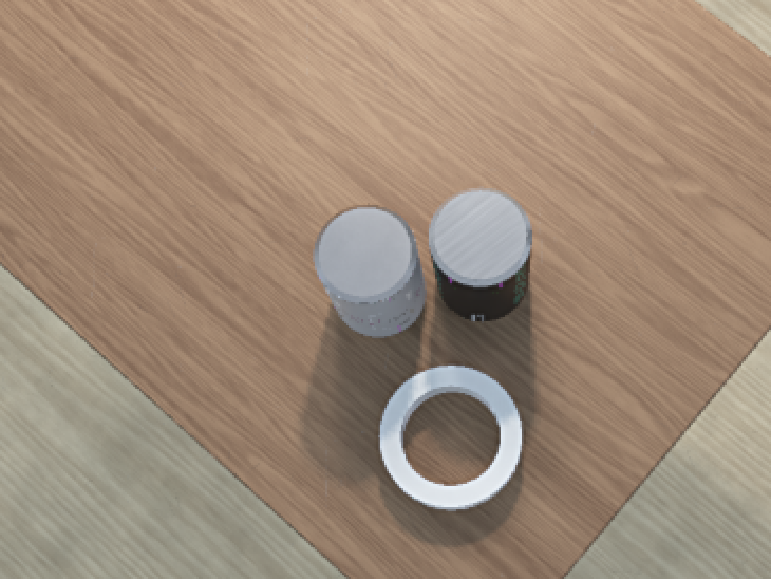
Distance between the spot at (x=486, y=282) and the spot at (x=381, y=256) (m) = 0.077
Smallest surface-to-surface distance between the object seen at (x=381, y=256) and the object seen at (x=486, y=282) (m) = 0.008
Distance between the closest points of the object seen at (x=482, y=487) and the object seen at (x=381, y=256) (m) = 0.041
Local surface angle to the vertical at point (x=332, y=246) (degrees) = 89
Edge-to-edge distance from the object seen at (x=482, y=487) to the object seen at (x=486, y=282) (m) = 0.042
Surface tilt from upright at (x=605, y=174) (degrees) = 90
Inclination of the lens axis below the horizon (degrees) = 73
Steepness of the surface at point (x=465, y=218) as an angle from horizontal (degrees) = 0
